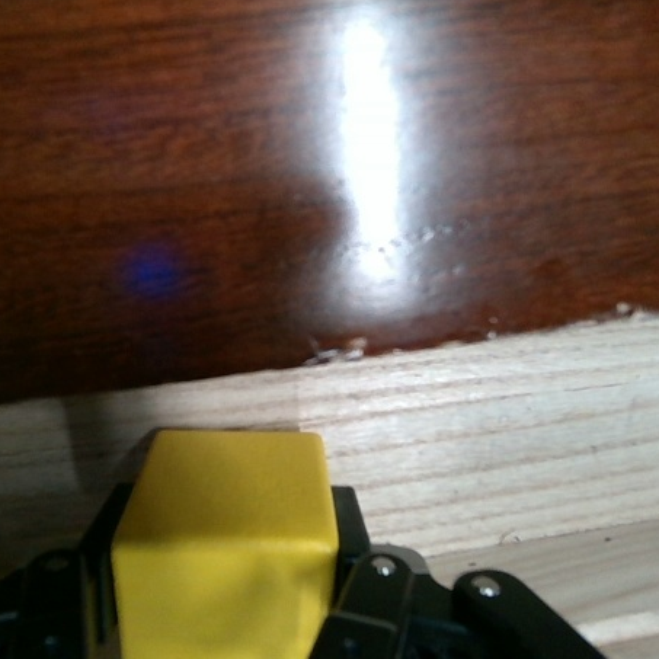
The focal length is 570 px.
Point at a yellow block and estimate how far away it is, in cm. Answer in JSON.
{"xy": [224, 549], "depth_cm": 11.7}
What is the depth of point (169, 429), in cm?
17.0
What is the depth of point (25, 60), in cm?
7.0
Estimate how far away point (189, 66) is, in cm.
7.3
